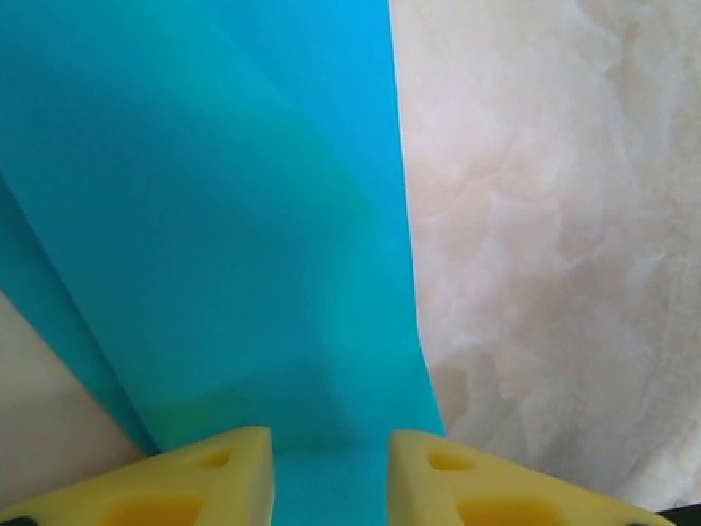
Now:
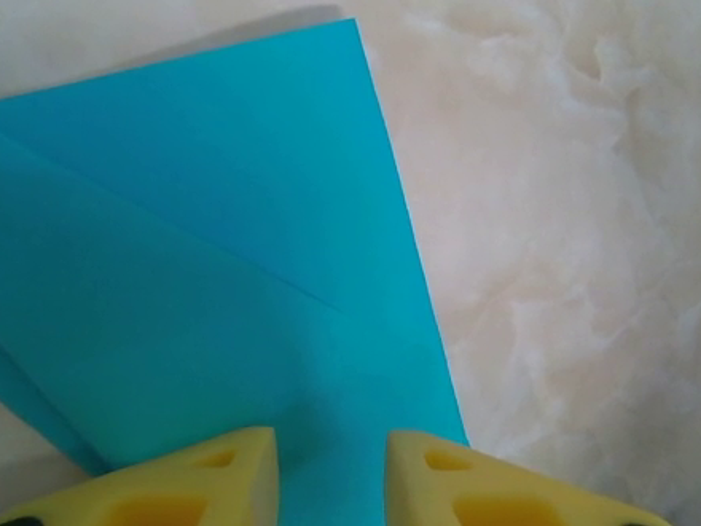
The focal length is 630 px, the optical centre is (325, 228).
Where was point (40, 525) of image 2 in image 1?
on the gripper
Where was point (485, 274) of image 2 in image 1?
[471, 153]
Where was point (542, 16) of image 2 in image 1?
out of view
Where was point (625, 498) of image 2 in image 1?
[557, 425]
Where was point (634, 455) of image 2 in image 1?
[573, 385]
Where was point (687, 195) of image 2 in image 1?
[660, 146]
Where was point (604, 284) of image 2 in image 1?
[575, 205]
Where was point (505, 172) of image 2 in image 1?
[507, 57]
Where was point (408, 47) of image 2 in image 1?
out of view
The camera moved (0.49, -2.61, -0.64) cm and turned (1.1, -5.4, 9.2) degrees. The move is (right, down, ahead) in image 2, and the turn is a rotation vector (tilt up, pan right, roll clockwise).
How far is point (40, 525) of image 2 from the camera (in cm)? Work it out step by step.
In image 1: it moves with the camera, so can't triangulate
Depth by eye: about 6.3 cm
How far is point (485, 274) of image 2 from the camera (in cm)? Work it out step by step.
In image 1: (471, 153)
Lens distortion: small
With the camera's turn undone = (471, 153) rotated by (-1.1, 5.4, -9.2) degrees = (521, 136)
Shift in y = 136 - 274 = -138 px
Pixels from centre = 136 - 228 = -92 px
Depth = (focal length * move down - pixels from centre * move ahead) / shift = (630 * (-2.61) - (-92) * (-0.64)) / (-138) = (-1644.3 - 58.88) / (-138) = -1703.18 / (-138) = 12.3 cm
